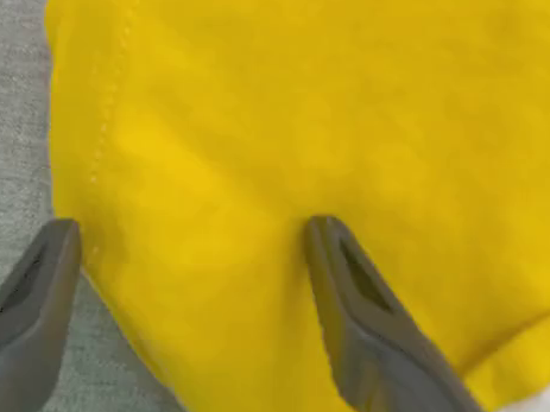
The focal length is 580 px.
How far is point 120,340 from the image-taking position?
0.364 feet

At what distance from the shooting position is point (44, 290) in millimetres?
84

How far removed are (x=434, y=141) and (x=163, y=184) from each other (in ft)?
0.17

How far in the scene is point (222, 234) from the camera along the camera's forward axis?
0.10 meters

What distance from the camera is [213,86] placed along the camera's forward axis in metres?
0.10

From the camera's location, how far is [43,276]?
0.09 meters

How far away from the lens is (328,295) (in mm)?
95

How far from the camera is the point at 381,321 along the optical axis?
0.285 feet

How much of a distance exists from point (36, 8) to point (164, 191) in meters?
0.06

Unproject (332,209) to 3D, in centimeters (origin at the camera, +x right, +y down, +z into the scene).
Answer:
(1.0, 0.0, 11.0)

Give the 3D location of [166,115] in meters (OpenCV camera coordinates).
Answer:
(-0.019, -0.016, 0.101)

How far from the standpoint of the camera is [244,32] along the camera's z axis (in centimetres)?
10.4

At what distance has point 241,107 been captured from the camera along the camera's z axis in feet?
0.34

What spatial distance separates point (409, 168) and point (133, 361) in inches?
2.50

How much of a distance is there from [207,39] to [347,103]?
2.8cm

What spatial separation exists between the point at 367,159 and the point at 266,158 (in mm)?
19

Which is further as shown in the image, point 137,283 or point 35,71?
point 35,71

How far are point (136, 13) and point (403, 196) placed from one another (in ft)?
0.19

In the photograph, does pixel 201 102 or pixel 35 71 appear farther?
pixel 35 71

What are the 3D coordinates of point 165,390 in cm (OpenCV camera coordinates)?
(-2.1, 3.6, 11.1)
